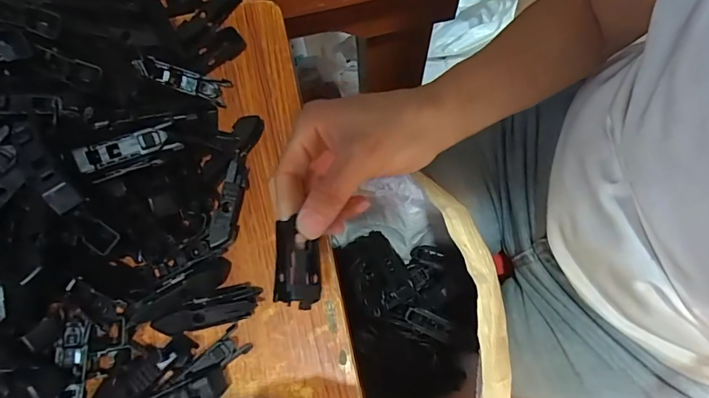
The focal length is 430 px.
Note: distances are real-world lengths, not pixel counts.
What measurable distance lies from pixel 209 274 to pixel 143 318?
0.155 feet

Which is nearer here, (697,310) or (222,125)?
(697,310)

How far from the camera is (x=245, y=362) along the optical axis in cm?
28.6

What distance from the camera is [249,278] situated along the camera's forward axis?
30.3 cm

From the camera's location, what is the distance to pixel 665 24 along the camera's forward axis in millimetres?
241

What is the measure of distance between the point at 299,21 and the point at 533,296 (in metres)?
0.339

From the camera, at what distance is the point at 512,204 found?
0.412 meters

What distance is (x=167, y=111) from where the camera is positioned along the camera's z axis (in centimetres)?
28.3

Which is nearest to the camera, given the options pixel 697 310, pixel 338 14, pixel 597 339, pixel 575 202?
pixel 697 310

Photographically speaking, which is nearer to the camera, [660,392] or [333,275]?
[333,275]

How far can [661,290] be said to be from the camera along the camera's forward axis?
280 millimetres

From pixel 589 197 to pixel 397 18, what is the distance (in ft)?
0.856

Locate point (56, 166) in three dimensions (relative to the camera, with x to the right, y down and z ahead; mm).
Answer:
(-173, -19, 252)

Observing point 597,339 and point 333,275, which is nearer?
point 333,275

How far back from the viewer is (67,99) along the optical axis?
27.7 centimetres

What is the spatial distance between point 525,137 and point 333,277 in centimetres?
22.8

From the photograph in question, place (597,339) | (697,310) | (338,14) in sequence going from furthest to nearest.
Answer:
(338,14) → (597,339) → (697,310)

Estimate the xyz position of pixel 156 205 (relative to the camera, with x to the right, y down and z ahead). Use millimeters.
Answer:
(-129, 4, 282)

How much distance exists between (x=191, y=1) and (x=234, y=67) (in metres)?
0.071

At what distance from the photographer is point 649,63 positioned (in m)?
0.253

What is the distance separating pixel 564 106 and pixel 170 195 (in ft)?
1.061

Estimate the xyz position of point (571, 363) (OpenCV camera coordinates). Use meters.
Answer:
(0.188, 0.143, 0.377)

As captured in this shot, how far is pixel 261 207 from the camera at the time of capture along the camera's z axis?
1.037 feet
